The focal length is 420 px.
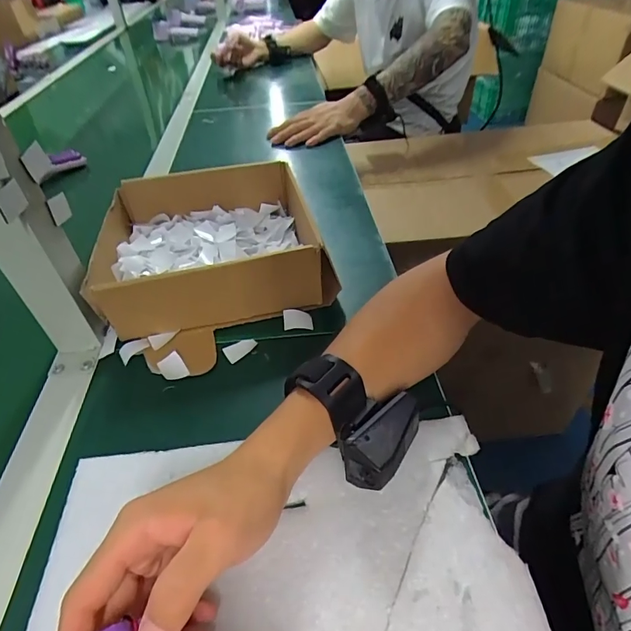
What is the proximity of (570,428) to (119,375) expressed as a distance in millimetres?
1093

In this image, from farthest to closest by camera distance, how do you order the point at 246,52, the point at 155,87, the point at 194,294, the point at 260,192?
1. the point at 155,87
2. the point at 246,52
3. the point at 260,192
4. the point at 194,294

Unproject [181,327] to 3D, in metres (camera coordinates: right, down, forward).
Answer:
(-0.129, 0.011, 0.400)

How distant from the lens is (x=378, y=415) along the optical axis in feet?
0.911

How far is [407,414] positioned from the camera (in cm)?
28.1

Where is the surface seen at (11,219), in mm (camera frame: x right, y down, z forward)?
(-220, -70, 302)

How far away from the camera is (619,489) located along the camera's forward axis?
223 mm

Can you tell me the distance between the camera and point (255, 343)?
0.389 m

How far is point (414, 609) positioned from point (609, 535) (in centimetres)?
11.6

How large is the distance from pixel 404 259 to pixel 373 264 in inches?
6.88

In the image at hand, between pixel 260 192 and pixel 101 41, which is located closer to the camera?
pixel 260 192

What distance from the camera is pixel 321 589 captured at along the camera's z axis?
0.781 feet

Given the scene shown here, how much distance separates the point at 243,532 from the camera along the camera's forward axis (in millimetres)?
200

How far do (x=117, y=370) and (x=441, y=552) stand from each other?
0.299 meters

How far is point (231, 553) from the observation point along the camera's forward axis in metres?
0.192

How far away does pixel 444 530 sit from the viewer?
256mm

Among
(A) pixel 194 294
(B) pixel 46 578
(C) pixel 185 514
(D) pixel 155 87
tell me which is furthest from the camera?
(D) pixel 155 87

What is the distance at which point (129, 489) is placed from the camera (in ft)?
0.933

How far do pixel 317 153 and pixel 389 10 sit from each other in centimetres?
70.0

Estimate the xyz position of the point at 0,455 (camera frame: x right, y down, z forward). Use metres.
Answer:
(-0.554, 0.246, 0.732)

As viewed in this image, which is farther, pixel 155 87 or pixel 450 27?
pixel 155 87

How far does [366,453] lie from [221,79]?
3.940 feet

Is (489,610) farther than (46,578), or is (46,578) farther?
(46,578)
